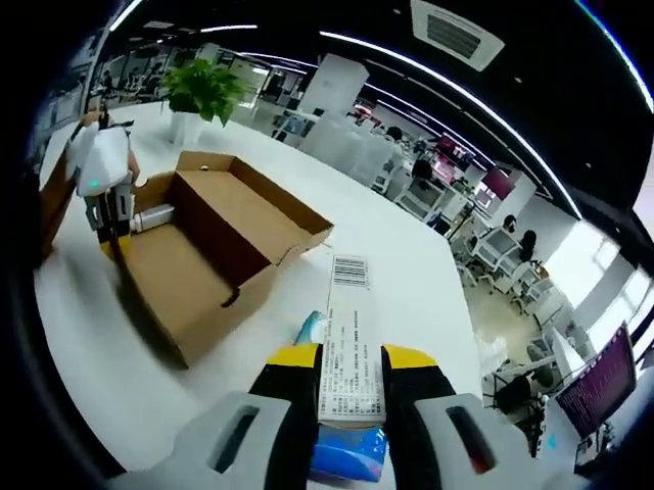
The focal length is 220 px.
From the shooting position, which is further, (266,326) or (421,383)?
(266,326)

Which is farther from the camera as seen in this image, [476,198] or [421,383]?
[476,198]

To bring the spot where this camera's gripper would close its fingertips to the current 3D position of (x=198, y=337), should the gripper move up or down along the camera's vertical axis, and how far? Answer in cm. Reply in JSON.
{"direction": "down", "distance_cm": 3.6}

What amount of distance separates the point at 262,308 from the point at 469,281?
320.6 centimetres

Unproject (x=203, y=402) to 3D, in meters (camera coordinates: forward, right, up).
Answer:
(0.158, -0.155, -0.173)

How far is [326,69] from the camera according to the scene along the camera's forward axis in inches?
162.24

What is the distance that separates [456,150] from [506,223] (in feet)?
4.42

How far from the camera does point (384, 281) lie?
493 mm

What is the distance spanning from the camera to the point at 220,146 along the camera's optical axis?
0.68 metres

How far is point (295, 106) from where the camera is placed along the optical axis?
4.62m

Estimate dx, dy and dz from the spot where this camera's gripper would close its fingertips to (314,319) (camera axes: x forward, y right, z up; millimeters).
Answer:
(136, -46, -34)

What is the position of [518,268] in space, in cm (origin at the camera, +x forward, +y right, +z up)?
(284.9, 311.1, -35.2)

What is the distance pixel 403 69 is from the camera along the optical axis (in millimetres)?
3439

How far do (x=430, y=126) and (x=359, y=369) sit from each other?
20.098 ft

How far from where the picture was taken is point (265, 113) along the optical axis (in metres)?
4.46

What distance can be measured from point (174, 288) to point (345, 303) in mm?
277

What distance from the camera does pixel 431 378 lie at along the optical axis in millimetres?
70

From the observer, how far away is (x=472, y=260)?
9.564 ft

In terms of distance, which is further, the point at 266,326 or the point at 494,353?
the point at 494,353

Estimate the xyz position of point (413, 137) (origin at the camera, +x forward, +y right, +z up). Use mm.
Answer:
(4922, 1885, 2945)

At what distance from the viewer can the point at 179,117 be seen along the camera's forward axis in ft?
1.57

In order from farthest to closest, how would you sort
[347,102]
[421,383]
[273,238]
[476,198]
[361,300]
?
[347,102], [476,198], [273,238], [361,300], [421,383]

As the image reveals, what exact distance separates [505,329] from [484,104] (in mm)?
3700

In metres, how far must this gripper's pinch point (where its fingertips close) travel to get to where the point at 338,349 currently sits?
0.03

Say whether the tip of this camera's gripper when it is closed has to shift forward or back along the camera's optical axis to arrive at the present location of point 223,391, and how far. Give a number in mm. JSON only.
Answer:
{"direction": "forward", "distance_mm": 54}

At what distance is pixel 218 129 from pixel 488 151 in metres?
6.20

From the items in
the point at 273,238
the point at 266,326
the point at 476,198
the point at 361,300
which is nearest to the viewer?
the point at 361,300
